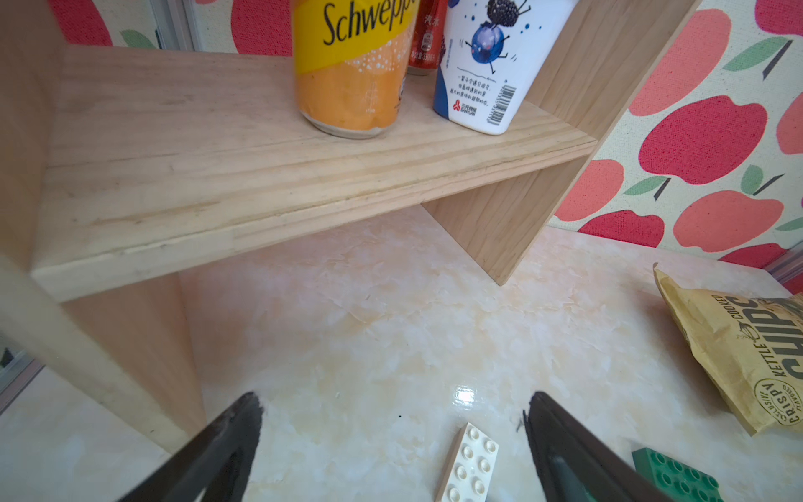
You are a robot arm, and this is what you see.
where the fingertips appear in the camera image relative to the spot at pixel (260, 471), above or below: Above.
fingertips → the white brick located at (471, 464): 201 mm.
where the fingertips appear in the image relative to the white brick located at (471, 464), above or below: Above.
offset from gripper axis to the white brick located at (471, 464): Right: 64 mm; down: 176 mm.
